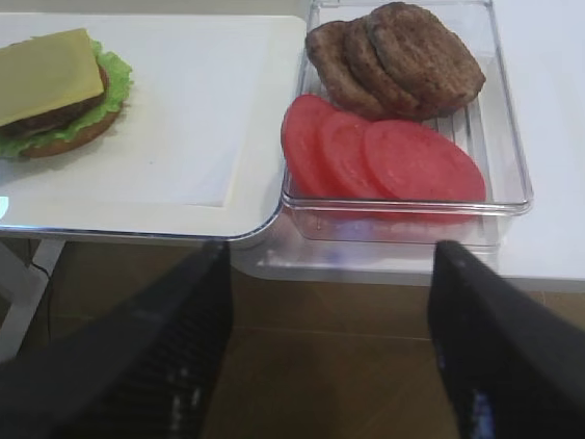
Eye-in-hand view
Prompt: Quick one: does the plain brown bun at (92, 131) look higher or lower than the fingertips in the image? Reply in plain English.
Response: In the image, the plain brown bun at (92, 131) appears higher than the fingertips.

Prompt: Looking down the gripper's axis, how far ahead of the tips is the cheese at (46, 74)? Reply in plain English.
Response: The cheese at (46, 74) is 26.5 centimeters ahead.

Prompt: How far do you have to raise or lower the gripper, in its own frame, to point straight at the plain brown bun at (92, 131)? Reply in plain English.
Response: Go 3.9 centimeters down.

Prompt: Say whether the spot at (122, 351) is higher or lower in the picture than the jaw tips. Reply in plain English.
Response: The spot at (122, 351) is lower in the picture.

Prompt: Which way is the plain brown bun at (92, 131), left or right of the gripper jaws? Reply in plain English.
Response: For the plain brown bun at (92, 131), it's left.

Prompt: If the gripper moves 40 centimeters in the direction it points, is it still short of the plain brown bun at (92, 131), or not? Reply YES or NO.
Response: NO

